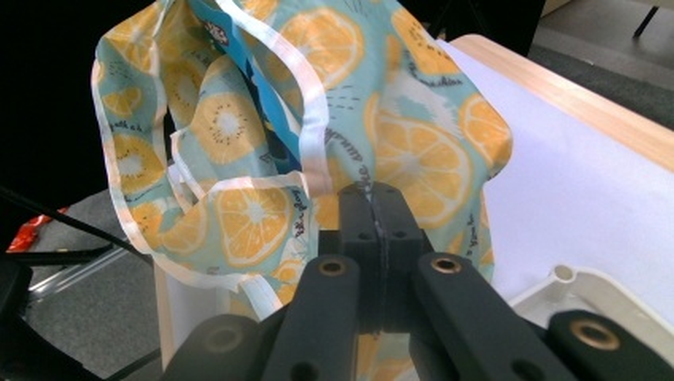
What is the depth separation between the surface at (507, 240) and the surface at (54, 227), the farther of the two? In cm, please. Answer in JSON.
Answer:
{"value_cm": 123.4}
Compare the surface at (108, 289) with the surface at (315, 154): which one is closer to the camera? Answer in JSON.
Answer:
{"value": "surface at (315, 154)"}
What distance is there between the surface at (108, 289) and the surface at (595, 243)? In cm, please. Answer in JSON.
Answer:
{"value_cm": 148.5}
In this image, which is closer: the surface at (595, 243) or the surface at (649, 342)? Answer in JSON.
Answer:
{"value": "surface at (649, 342)"}
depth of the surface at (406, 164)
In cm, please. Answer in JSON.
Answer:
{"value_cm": 14.5}
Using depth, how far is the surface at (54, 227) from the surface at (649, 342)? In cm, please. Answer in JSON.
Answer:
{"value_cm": 199.7}
